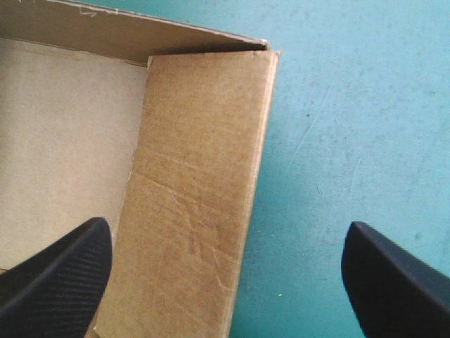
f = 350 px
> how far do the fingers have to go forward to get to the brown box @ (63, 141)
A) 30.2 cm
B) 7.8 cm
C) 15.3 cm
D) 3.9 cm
C) 15.3 cm
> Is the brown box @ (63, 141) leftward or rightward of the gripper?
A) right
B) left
B) left
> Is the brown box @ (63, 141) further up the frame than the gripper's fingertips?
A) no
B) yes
B) yes
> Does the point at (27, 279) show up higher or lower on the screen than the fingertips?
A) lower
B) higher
A) lower
